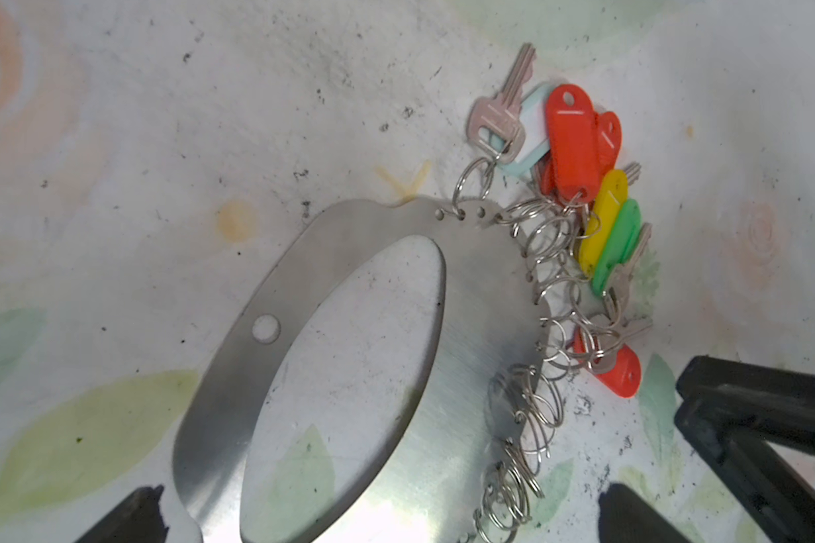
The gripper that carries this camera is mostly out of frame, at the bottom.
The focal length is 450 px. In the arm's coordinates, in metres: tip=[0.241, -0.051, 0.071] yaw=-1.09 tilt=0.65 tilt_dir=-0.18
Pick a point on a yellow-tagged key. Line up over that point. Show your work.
Yellow-tagged key: at (613, 193)
Going straight down, the gripper lands at: (301, 427)
Error right in the picture: about 0.142 m
Error up in the picture: about 0.082 m
Picture right, in the arm's axes = (cos(yaw), sin(yaw)) = (cos(-1.09), sin(-1.09)) = (0.462, -0.887)
Picture up, in the arm's axes = (-sin(yaw), cos(yaw)) = (0.887, 0.462)
Move = error right * picture right + error up * picture up = 0.142 * (0.462, -0.887) + 0.082 * (0.887, 0.462) = (0.138, -0.088) m
Target = tip + move = (0.241, -0.051) + (0.138, -0.088) = (0.379, -0.139) m
Length of the move = sqrt(0.138^2 + (-0.088)^2) = 0.164 m
Lined up before the move (within 0.02 m)? 0.164 >= 0.02, so no
